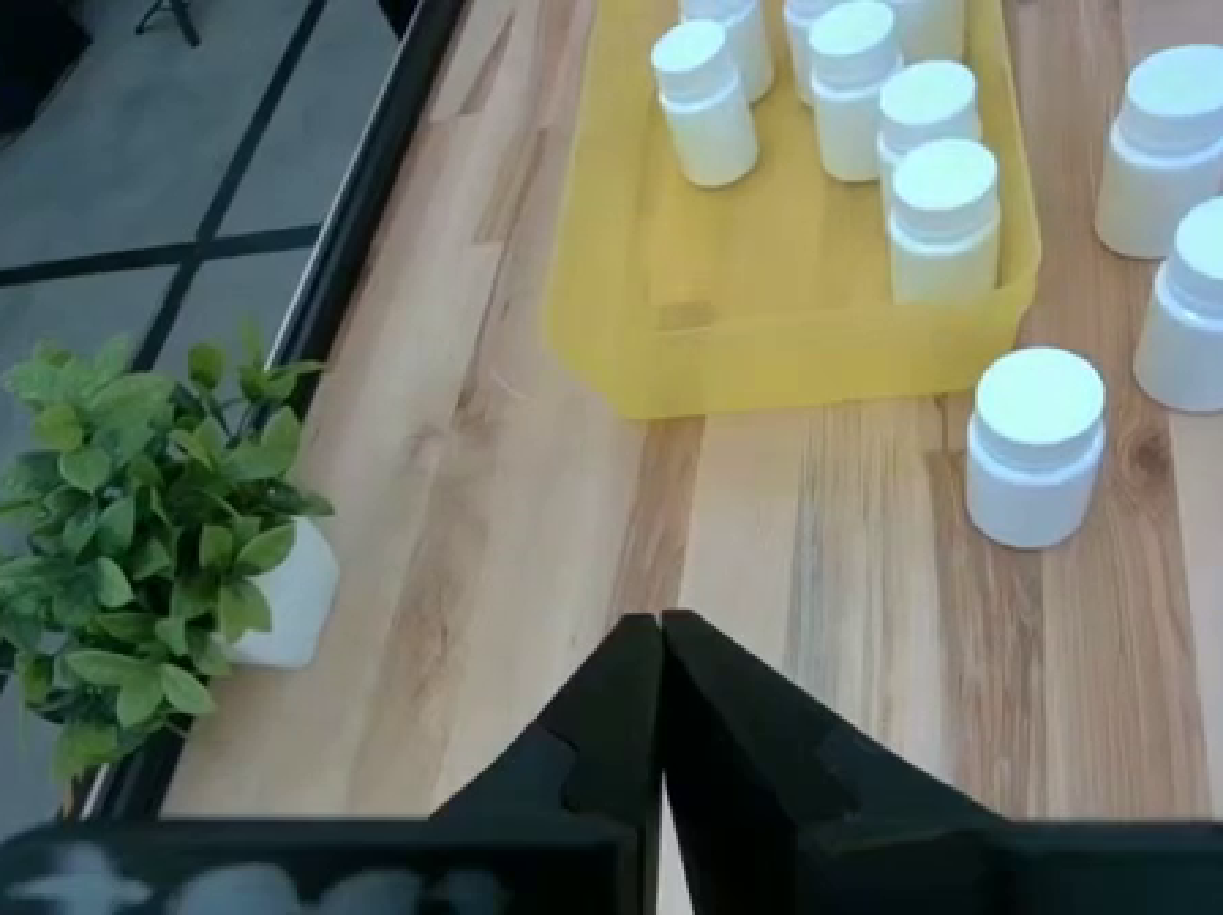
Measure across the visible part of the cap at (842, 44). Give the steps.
Real size ≈ 3.5 cm
Edges: (810, 44), (897, 44)
Apparent size = 897 - 810 = 87 px
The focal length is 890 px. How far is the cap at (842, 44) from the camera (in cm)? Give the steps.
Distance from the camera = focal length × real size / apparent size = 890 × 3.5 / 87 = 35.8 cm
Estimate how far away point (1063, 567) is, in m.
0.307
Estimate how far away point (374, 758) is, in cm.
36.7
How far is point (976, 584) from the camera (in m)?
0.315
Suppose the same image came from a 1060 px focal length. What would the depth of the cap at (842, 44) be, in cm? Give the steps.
Distance from the camera = focal length × real size / apparent size = 1060 × 3.5 / 87 = 42.6 cm
